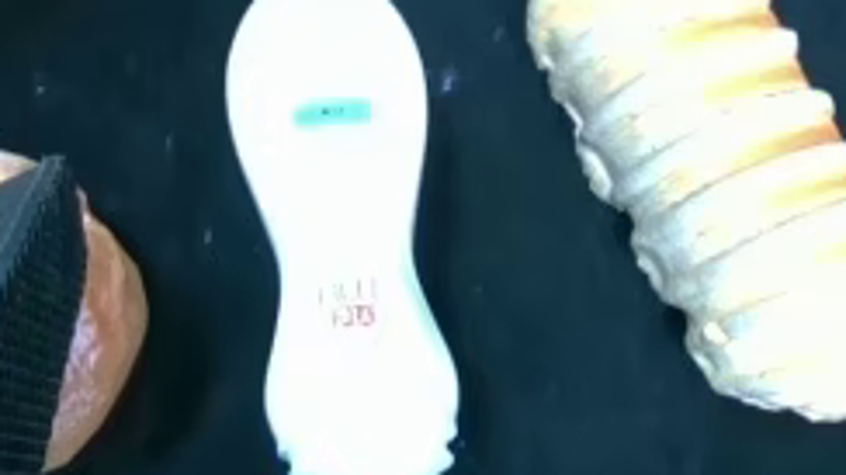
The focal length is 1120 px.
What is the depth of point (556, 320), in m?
0.285
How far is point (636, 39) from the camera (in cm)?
28.3
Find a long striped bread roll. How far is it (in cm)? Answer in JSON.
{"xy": [722, 157], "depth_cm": 27.0}
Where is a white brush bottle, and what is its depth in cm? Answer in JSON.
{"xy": [324, 64], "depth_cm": 26.7}
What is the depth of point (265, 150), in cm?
26.2
